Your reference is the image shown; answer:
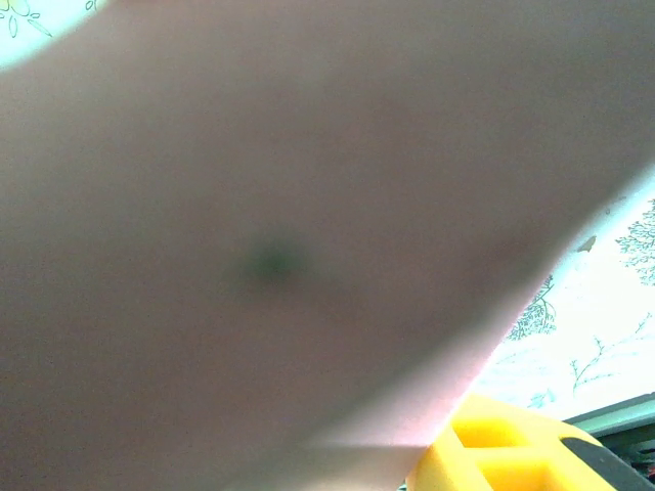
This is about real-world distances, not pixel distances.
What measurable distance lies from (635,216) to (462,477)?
0.535ft

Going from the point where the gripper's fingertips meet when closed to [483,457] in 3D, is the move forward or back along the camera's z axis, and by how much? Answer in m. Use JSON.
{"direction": "back", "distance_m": 0.035}

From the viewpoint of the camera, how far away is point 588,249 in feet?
0.60

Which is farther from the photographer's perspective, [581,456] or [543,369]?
[543,369]

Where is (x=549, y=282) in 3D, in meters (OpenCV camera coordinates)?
(0.114, 0.020, 0.206)

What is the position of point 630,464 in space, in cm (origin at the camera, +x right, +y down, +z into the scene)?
(24.6, 18.0, 32.4)

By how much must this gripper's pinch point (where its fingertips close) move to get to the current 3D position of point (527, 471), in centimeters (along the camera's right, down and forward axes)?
(2.8, -0.2, -3.4)

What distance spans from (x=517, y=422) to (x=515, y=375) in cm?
24.0

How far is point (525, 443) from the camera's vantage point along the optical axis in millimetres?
62

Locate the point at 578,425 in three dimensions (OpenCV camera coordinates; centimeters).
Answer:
(19.3, 14.0, 30.7)

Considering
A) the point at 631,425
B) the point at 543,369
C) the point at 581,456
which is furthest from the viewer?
the point at 631,425

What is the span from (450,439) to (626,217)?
0.15m

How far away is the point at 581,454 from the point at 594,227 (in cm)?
14.7

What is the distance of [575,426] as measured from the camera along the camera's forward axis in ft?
1.01

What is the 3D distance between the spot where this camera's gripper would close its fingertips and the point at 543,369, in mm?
227

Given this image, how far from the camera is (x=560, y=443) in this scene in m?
0.06

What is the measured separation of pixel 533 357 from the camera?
0.26m

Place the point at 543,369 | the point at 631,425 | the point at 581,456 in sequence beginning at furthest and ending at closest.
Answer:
1. the point at 631,425
2. the point at 543,369
3. the point at 581,456

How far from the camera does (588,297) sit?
207 millimetres

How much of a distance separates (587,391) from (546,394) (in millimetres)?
27

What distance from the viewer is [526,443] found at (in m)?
0.06

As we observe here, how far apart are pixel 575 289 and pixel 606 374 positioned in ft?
0.30

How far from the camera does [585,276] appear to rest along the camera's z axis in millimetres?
197

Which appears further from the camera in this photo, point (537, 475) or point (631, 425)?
point (631, 425)

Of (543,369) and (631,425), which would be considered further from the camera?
(631,425)

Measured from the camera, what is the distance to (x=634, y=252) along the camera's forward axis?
0.587 ft
